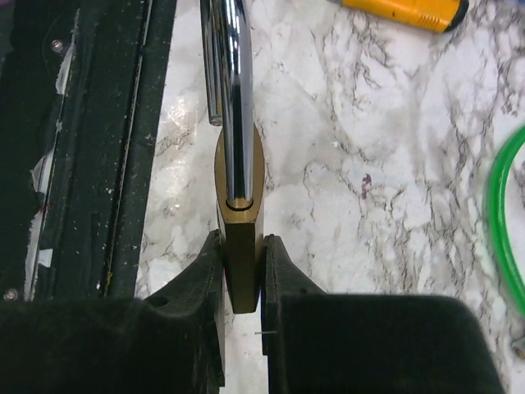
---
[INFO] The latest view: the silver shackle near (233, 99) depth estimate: 0.075 m
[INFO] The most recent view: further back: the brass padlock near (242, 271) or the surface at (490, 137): The surface at (490, 137)
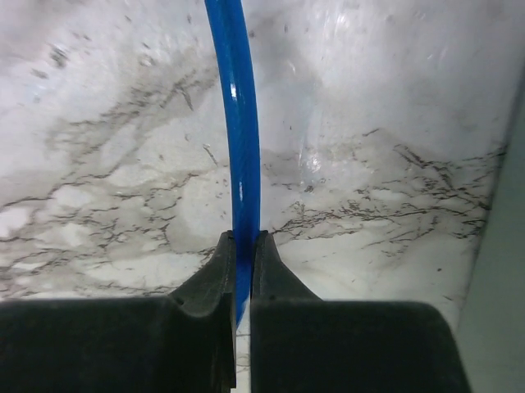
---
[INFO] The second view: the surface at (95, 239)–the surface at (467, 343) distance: 0.236 m
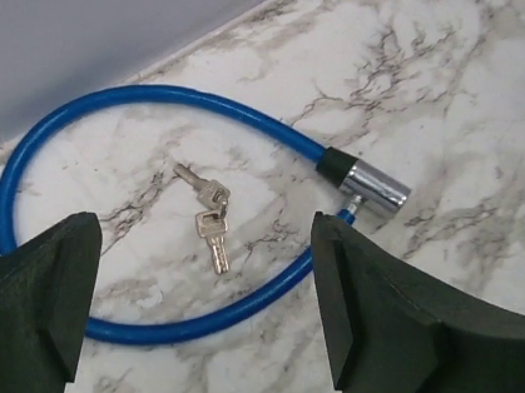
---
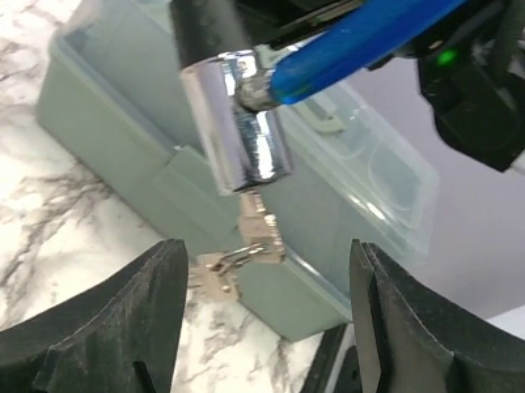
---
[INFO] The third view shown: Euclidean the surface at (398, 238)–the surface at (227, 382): 0.146 m
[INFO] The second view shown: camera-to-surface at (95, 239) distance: 0.195 m
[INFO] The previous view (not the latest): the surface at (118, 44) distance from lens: 0.321 m
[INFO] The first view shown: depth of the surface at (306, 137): 0.319 m
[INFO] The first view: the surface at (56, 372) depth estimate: 0.031 m
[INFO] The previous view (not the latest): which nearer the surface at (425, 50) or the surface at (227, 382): The surface at (227, 382)
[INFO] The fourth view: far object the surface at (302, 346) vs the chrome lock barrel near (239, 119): The surface at (302, 346)
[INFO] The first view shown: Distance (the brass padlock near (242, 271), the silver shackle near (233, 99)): 0.057 m
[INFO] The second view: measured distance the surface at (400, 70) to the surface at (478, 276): 0.126 m
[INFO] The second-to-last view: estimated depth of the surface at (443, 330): 0.068 m
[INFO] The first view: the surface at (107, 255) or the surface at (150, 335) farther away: The surface at (107, 255)
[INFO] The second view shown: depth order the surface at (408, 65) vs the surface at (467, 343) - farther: The surface at (467, 343)
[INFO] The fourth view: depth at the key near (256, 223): 0.154 m
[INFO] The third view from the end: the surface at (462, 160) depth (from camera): 0.167 m
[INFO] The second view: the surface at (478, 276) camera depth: 0.184 m
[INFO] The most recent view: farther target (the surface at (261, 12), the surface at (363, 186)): The surface at (363, 186)
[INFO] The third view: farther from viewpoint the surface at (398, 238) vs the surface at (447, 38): The surface at (447, 38)
